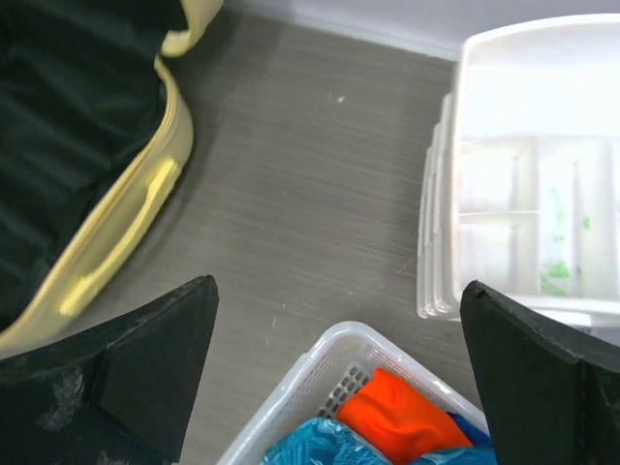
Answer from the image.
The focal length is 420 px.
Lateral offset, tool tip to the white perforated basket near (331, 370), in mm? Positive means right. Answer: -12
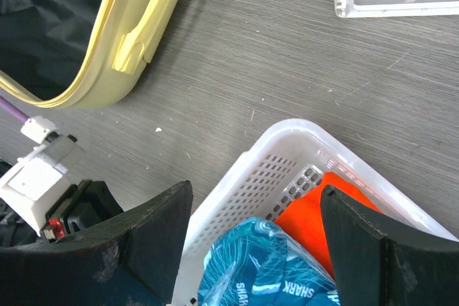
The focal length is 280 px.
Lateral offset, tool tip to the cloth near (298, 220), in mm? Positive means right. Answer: 38
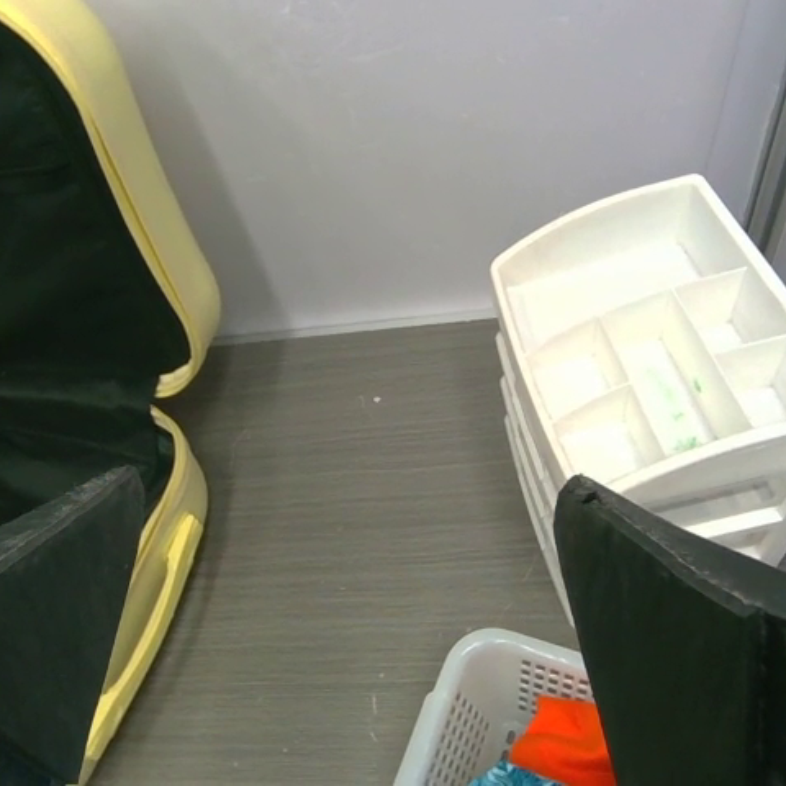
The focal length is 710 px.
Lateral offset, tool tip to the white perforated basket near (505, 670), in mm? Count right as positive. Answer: 111
